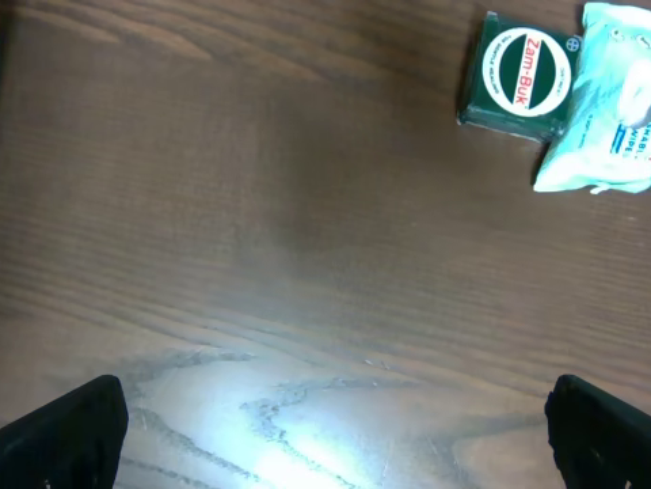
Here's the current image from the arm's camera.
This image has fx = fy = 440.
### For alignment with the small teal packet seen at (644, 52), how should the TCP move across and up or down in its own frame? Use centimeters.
18.7 to the right, 6.1 up

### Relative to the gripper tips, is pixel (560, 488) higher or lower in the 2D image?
lower

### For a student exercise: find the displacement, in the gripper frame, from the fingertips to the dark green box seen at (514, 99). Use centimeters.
11.0 to the right, 3.5 up, 20.7 forward

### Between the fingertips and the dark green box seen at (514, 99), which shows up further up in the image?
the dark green box seen at (514, 99)

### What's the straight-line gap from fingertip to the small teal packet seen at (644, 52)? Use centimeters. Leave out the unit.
29.3

